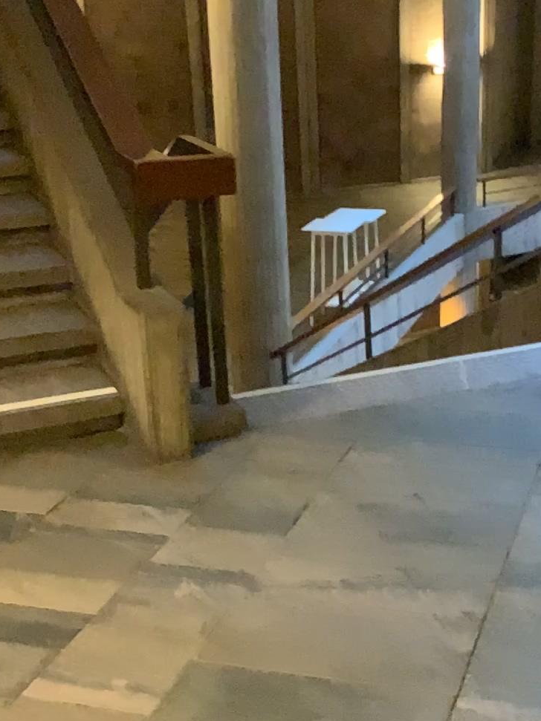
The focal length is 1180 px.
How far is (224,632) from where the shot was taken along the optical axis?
2744 mm

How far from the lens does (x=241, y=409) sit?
4.04m

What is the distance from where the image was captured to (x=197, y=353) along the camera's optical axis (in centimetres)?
389

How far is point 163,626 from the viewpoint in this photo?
2780 millimetres

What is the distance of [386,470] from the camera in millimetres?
3547

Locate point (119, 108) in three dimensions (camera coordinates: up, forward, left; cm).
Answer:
(78, 375, 47)

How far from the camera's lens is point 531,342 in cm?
465

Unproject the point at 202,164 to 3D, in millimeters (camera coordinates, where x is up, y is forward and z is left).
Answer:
(586, 3574, 200)

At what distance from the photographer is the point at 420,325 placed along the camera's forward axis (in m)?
4.96

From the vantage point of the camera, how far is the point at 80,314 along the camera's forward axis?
418cm

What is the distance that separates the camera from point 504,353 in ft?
14.9

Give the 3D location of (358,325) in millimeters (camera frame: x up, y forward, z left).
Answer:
(144, 4866, -364)

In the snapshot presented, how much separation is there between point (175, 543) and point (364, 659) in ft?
2.51
